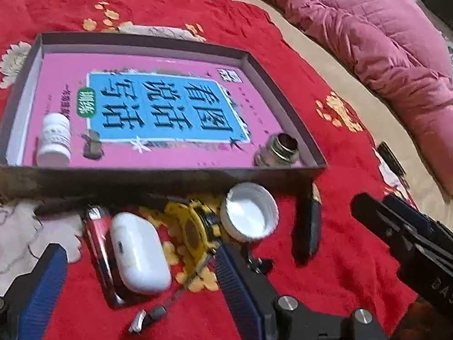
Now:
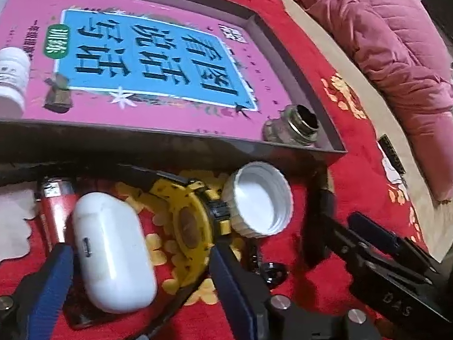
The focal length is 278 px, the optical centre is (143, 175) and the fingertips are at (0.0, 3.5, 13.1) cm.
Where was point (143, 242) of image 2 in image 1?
[160, 247]
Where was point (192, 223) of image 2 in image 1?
[194, 230]
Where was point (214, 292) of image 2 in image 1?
[216, 283]
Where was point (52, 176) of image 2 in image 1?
[93, 204]
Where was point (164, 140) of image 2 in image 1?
[173, 174]
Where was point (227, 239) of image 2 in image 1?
[220, 240]
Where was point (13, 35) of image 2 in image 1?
[51, 99]
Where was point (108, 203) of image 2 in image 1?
[133, 219]
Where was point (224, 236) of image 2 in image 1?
[217, 237]
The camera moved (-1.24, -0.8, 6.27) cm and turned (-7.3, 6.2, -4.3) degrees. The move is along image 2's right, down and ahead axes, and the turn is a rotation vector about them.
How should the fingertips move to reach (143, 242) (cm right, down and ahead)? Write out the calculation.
Same point in image 1: (160, 247)
Lens distortion: small
Without the rotation = (160, 247) rotated by (7.3, -6.2, 4.3) degrees = (126, 210)
Parallax in y = 210 - 242 = -32 px
Pixels from centre = 210 - 175 = 35 px
Depth = (focal length * move down - pixels from centre * move ahead) / parallax = (278 * (-0.8) - 35 * 6.27) / (-32) = (-222.4 - 219.45) / (-32) = -441.85 / (-32) = 13.8 cm
Right of the camera = (x - centre x) * depth / focal length = (143 - 143) * 13.8 / 278 = 0.0 cm
Down from the camera = (y - centre y) * depth / focal length = (242 - 175) * 13.8 / 278 = 3.3 cm
Offset = (right, down, depth) - fingertips = (0.0, 3.3, 13.8) - (0.0, 3.5, 13.1) = (0.0, -0.2, 0.7) cm
Would closing now pinch that exact spot? maybe
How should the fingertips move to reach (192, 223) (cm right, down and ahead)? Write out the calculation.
Same point in image 1: (194, 230)
Lens distortion: small
Without the rotation = (194, 230) rotated by (7.3, -6.2, 4.3) degrees = (160, 196)
Parallax in x = 160 - 192 = -32 px
Pixels from centre = 160 - 143 = 17 px
Depth = (focal length * move right - pixels from centre * move ahead) / parallax = (278 * (-1.24) - 17 * 6.27) / (-32) = (-344.72 - 106.59) / (-32) = -451.31 / (-32) = 14.1 cm
Right of the camera = (x - centre x) * depth / focal length = (192 - 143) * 14.1 / 278 = 2.5 cm
Down from the camera = (y - centre y) * depth / focal length = (223 - 175) * 14.1 / 278 = 2.4 cm
Offset = (right, down, depth) - fingertips = (2.5, 2.4, 14.1) - (0.0, 3.5, 13.1) = (2.5, -1.1, 1.0) cm
Would closing now pinch that exact spot? maybe
